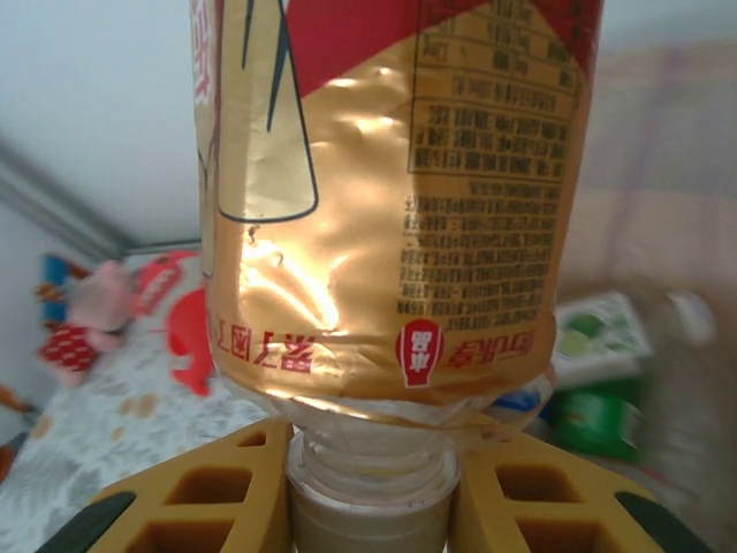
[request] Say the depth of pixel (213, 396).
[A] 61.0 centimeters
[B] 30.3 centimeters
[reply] [A] 61.0 centimeters
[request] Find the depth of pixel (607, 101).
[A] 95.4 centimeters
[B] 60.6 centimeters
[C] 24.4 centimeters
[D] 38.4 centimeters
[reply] [C] 24.4 centimeters
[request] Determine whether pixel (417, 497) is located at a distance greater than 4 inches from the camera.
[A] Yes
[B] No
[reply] [B] No
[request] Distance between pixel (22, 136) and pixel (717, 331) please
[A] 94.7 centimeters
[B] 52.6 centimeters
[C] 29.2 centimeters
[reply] [A] 94.7 centimeters
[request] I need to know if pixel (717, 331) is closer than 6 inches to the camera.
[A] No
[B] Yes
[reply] [A] No
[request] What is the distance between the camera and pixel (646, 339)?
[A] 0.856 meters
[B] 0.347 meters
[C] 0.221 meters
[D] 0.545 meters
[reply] [B] 0.347 meters
